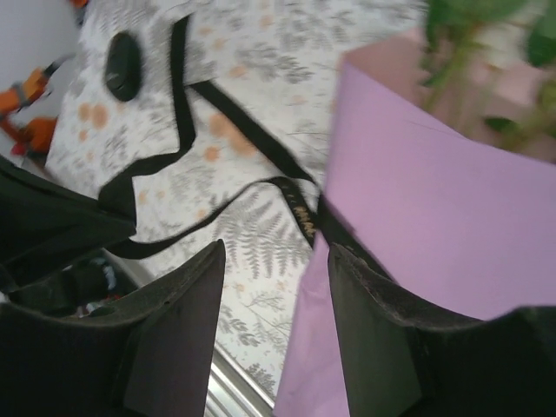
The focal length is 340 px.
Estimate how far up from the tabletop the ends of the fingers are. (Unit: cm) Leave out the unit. 21.7
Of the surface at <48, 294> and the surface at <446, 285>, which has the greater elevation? surface at <48, 294>
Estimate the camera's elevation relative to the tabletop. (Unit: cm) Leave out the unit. 34.6
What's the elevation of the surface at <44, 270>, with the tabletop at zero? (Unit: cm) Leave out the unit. 22.9
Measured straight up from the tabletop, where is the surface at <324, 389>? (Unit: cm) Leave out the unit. 4.8
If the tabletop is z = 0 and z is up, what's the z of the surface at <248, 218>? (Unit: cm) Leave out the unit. 0.0
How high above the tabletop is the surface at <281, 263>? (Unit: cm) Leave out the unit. 0.0
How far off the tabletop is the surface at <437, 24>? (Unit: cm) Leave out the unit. 5.8
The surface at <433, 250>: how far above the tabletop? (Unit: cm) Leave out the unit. 4.7
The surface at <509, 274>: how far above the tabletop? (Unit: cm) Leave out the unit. 4.3
